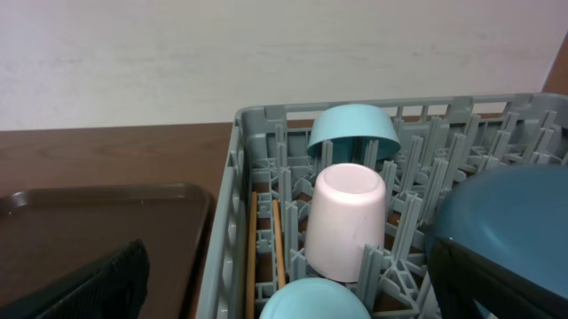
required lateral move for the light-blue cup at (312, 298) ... right
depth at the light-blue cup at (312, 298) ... 6 in
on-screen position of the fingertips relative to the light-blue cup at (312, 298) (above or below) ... above
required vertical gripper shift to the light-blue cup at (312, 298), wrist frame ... down 2 in
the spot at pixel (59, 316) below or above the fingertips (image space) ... below
